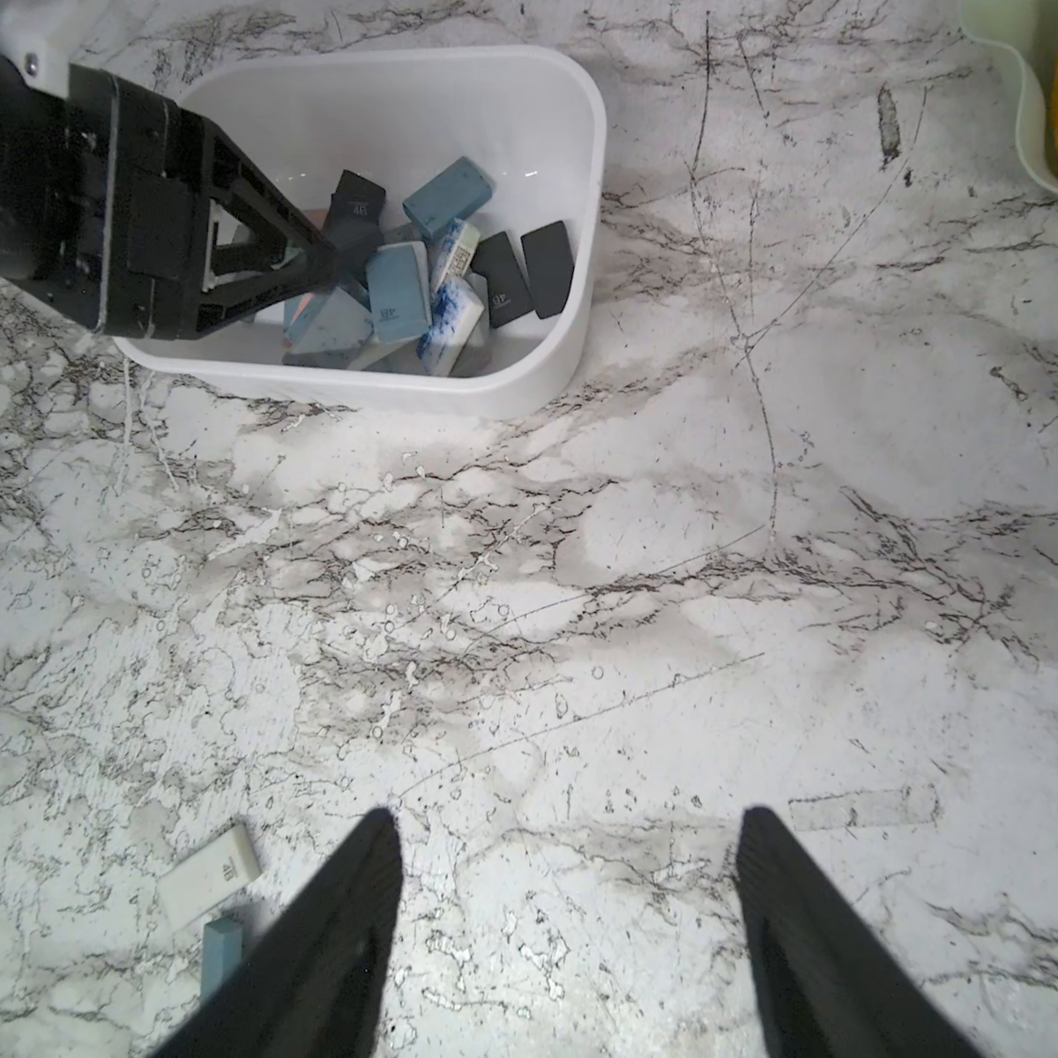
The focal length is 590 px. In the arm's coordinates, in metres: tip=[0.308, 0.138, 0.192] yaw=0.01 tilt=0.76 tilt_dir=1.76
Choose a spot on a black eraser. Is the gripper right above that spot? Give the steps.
Black eraser: at (491, 262)
Where the gripper would land: (644, 751)
Offset right in the image ≈ -0.076 m
Offset up in the image ≈ 0.234 m
Image right, in the arm's axes = (cos(yaw), sin(yaw)) = (cos(0.01), sin(0.01)) = (1.000, 0.010)
Image up, in the arm's axes = (-sin(yaw), cos(yaw)) = (-0.010, 1.000)
Move = offset right * image right + offset up * image up = -0.076 * (1.000, 0.010) + 0.234 * (-0.010, 1.000) = (-0.078, 0.233) m
Goal = tip + move = (0.308, 0.138) + (-0.078, 0.233) = (0.230, 0.371) m
Distance to move = sqrt((-0.078)^2 + 0.233^2) = 0.246 m
Lined up (within 0.02 m)? 0.246 >= 0.02, so no
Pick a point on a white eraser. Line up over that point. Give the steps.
White eraser: at (220, 868)
Where the gripper would land: (644, 751)
Offset right in the image ≈ -0.202 m
Offset up in the image ≈ -0.054 m
Image right, in the arm's axes = (cos(yaw), sin(yaw)) = (cos(0.01), sin(0.01)) = (1.000, 0.010)
Image up, in the arm's axes = (-sin(yaw), cos(yaw)) = (-0.010, 1.000)
Move = offset right * image right + offset up * image up = -0.202 * (1.000, 0.010) + (-0.054) * (-0.010, 1.000) = (-0.201, -0.056) m
Goal = tip + move = (0.308, 0.138) + (-0.201, -0.056) = (0.107, 0.082) m
Distance to move = sqrt((-0.201)^2 + (-0.056)^2) = 0.209 m
Lined up to begin with (within 0.02 m)? 0.209 >= 0.02, so no
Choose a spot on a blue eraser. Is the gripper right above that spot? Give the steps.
Blue eraser: at (462, 189)
Where the gripper would land: (644, 751)
Offset right in the image ≈ -0.092 m
Offset up in the image ≈ 0.276 m
Image right, in the arm's axes = (cos(yaw), sin(yaw)) = (cos(0.01), sin(0.01)) = (1.000, 0.010)
Image up, in the arm's axes = (-sin(yaw), cos(yaw)) = (-0.010, 1.000)
Move = offset right * image right + offset up * image up = -0.092 * (1.000, 0.010) + 0.276 * (-0.010, 1.000) = (-0.095, 0.275) m
Goal = tip + move = (0.308, 0.138) + (-0.095, 0.275) = (0.213, 0.413) m
Distance to move = sqrt((-0.095)^2 + 0.275^2) = 0.291 m
Lined up (within 0.02 m)? 0.291 >= 0.02, so no
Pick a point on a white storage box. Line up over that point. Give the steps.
White storage box: at (385, 115)
Where the gripper would land: (644, 751)
Offset right in the image ≈ -0.130 m
Offset up in the image ≈ 0.304 m
Image right, in the arm's axes = (cos(yaw), sin(yaw)) = (cos(0.01), sin(0.01)) = (1.000, 0.010)
Image up, in the arm's axes = (-sin(yaw), cos(yaw)) = (-0.010, 1.000)
Move = offset right * image right + offset up * image up = -0.130 * (1.000, 0.010) + 0.304 * (-0.010, 1.000) = (-0.133, 0.303) m
Goal = tip + move = (0.308, 0.138) + (-0.133, 0.303) = (0.175, 0.441) m
Distance to move = sqrt((-0.133)^2 + 0.303^2) = 0.331 m
Lined up to begin with (within 0.02 m)? 0.331 >= 0.02, so no
